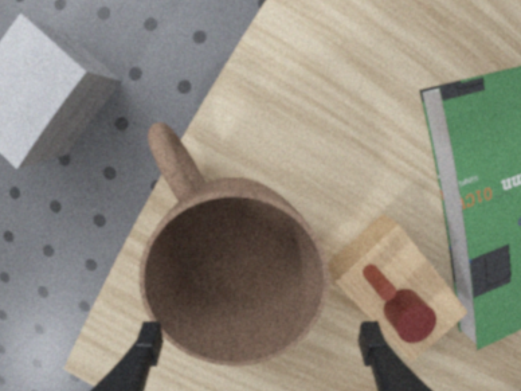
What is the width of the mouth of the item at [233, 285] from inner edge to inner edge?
3.2in
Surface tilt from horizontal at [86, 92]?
90 deg
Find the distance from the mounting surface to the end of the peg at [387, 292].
1.2in
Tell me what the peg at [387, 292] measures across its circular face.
0.4in
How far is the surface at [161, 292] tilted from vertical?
3 deg
